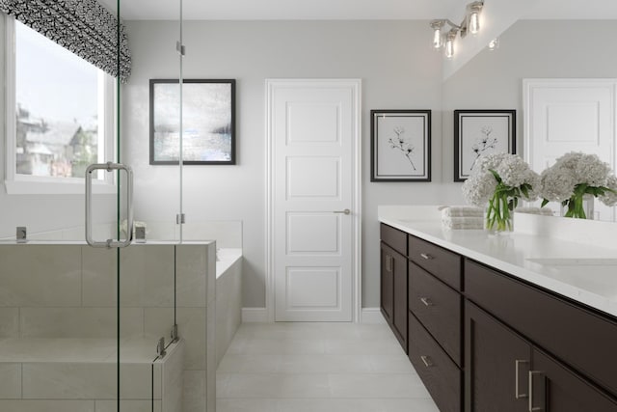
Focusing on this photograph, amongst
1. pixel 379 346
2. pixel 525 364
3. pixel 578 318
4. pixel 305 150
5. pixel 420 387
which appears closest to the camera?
pixel 578 318

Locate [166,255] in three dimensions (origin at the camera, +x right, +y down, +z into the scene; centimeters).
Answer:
(-59, 21, 176)

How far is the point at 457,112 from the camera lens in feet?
10.6

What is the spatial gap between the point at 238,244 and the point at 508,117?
222 cm

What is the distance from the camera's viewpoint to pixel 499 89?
240 centimetres

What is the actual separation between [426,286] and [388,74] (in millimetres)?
2034

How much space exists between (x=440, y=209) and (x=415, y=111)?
845 mm

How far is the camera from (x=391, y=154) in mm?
3475

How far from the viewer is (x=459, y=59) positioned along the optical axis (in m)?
3.10

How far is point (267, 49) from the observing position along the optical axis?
11.4ft

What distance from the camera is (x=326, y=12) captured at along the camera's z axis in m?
3.35

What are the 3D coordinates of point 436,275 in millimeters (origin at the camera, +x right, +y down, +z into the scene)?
(585, 318, 1925)

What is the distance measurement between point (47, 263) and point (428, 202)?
2.83m

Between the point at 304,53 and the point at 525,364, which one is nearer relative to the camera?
the point at 525,364

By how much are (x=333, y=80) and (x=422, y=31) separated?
85 cm

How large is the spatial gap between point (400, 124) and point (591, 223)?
198 centimetres

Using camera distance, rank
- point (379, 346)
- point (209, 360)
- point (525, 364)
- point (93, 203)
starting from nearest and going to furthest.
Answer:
point (525, 364) → point (93, 203) → point (209, 360) → point (379, 346)

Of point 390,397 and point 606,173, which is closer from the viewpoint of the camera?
point 606,173

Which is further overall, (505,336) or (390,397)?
(390,397)

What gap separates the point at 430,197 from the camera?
348 cm

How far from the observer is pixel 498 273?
127cm

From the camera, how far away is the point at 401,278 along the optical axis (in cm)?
271

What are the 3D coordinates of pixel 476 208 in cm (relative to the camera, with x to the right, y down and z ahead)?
(102, 2, 254)
